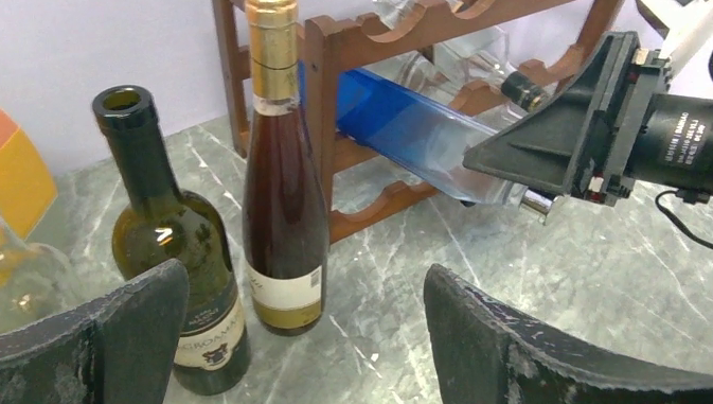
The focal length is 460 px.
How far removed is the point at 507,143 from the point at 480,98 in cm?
22.0

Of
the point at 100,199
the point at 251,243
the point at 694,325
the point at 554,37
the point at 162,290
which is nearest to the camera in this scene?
the point at 162,290

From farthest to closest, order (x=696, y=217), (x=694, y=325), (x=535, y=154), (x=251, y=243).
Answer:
(x=696, y=217) > (x=694, y=325) > (x=251, y=243) > (x=535, y=154)

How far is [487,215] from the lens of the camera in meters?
0.593

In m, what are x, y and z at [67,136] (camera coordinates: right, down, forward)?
(-0.380, -0.087, 0.573)

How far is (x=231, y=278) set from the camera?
327 mm

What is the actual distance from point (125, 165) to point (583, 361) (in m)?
0.231

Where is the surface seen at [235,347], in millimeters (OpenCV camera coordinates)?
(-102, 122, 373)

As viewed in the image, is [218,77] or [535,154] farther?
[218,77]

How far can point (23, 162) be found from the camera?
38.9cm

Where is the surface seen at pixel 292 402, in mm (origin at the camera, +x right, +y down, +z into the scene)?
(-58, 182, 405)

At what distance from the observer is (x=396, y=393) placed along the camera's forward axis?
421 mm

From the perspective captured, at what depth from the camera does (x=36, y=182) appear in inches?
15.96

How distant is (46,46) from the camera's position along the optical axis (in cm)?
50.3

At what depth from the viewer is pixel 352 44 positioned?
371mm

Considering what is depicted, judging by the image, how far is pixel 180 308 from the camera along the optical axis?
0.138 m

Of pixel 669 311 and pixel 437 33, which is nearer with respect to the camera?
pixel 437 33

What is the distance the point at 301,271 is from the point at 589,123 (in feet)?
0.761

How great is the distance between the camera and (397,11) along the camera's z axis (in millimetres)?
611

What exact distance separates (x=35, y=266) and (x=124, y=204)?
33.7cm

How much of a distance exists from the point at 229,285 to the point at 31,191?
230mm

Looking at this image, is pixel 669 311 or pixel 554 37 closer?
pixel 669 311

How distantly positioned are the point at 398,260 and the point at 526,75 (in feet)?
0.834
